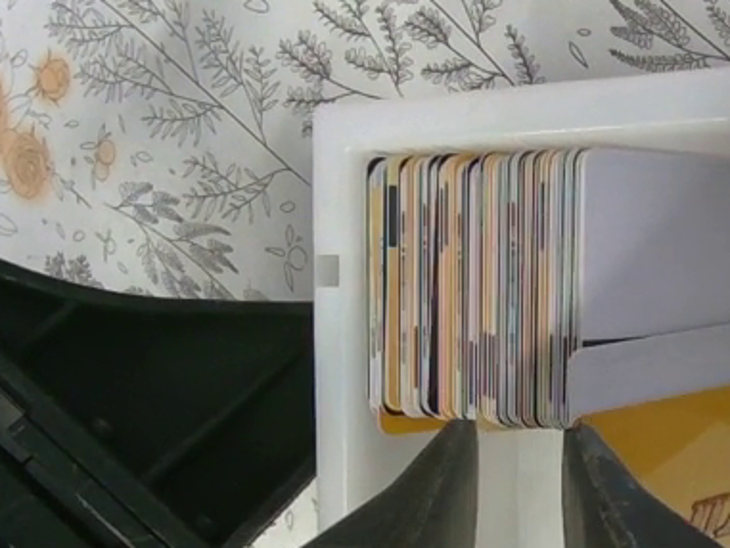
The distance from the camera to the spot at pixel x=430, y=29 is 25.7 centimeters.
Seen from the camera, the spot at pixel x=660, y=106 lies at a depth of 14.4 centimeters.
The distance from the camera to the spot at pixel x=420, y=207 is 16.8 centimeters.
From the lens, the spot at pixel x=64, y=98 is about 36.7 centimeters away.
